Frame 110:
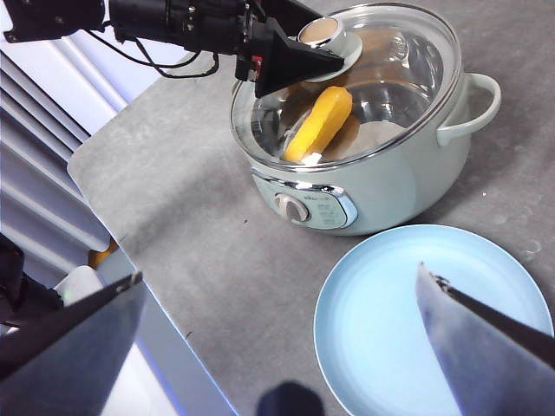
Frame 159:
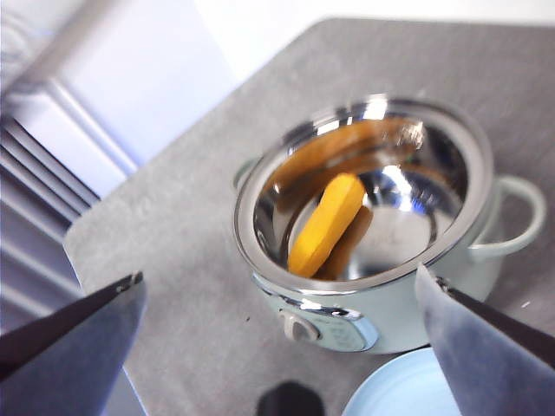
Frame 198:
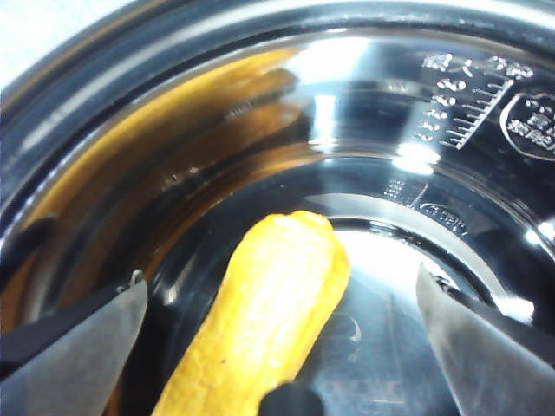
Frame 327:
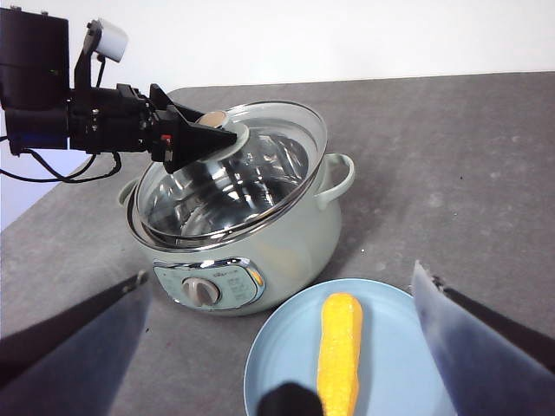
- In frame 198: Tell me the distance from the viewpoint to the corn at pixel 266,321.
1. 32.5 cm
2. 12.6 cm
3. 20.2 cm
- 2
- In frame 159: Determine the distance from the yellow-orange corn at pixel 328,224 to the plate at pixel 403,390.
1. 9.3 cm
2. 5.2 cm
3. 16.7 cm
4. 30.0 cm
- 3
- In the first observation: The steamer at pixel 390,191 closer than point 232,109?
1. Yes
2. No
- 1
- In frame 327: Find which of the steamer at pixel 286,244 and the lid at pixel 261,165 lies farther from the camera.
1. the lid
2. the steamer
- 1
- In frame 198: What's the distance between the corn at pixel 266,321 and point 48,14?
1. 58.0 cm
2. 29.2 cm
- 2
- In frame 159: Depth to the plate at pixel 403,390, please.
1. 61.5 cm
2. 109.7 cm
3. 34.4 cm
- 3
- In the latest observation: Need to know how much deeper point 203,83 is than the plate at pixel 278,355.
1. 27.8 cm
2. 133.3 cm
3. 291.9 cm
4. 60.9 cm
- 4
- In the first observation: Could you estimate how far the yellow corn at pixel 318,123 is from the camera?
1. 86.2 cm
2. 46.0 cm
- 2
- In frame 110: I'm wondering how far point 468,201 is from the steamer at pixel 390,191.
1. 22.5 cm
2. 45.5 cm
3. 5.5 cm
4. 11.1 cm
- 4
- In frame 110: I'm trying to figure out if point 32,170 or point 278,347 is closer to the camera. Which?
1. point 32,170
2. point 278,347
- 2
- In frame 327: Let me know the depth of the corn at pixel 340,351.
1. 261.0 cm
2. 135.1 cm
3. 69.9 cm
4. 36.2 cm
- 4
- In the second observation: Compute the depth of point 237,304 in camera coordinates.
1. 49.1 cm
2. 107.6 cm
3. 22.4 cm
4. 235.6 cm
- 1
